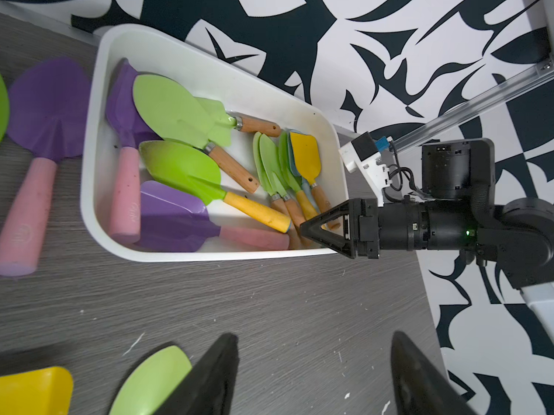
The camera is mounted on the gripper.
**Question:** hey, quick one: if someone slid the storage box seen at column 155, row 52 over to the pink handle seen at column 19, row 243, would it be getting closer to the camera or farther from it?
**Answer:** Closer.

**Question:** Look at the storage box seen at column 155, row 52: is the pink handle seen at column 19, row 243 to its left or its right in the photo?
**Answer:** Left.

